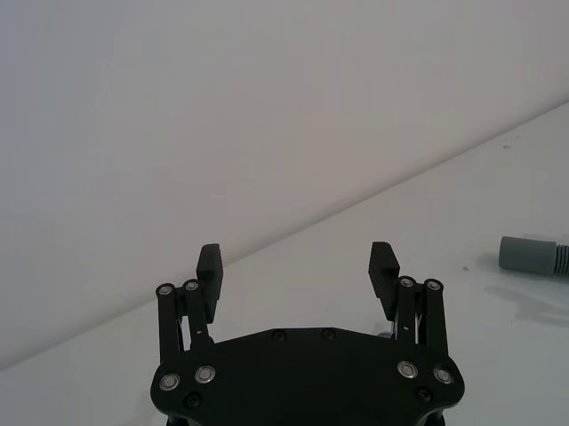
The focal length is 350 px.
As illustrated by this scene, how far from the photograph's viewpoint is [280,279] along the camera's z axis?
1.062 feet

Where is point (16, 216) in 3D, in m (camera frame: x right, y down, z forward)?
(-0.223, 0.001, 0.289)

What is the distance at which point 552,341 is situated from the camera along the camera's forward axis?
241mm

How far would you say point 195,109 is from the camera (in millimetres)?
324

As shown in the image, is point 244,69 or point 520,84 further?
point 520,84

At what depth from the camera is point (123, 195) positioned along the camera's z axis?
32.2 centimetres

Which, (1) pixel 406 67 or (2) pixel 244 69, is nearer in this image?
(2) pixel 244 69

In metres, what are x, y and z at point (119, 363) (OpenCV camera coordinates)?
(-0.133, 0.121, 0.281)

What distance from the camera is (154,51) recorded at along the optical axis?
288 mm

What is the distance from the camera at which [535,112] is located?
0.59 metres

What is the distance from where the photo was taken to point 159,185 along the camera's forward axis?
33.6 cm

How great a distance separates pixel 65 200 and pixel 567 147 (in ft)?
2.05

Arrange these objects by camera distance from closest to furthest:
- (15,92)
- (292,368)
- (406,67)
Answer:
(292,368) → (15,92) → (406,67)

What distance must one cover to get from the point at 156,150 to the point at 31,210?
11.4 cm

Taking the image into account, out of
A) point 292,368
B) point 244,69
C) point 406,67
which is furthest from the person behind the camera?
point 406,67

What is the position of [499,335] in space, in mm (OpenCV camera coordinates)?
(155, 87, 248)

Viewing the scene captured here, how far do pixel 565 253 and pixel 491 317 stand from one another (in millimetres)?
87

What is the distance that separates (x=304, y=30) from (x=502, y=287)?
298 millimetres

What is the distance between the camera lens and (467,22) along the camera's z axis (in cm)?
45.5

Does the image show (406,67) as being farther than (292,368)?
Yes

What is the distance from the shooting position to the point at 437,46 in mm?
450

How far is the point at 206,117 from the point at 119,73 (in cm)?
8.2

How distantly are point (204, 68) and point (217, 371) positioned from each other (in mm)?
286
